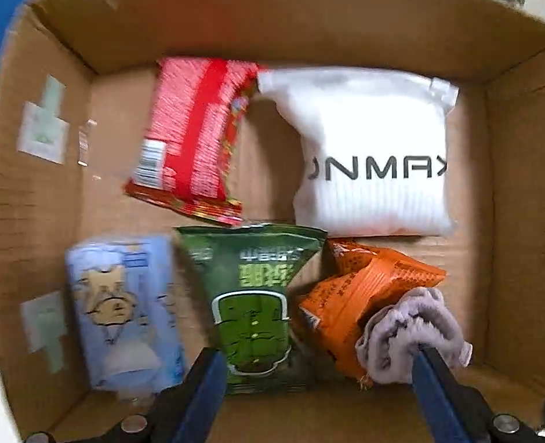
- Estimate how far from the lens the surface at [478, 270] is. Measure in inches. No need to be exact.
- 10 in
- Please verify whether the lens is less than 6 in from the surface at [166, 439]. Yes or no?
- yes
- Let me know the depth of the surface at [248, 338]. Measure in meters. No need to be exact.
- 0.21 m
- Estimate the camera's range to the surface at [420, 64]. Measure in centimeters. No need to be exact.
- 24 cm
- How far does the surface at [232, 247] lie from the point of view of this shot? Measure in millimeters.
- 204 mm
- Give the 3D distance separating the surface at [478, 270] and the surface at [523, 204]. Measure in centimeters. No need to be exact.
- 7 cm
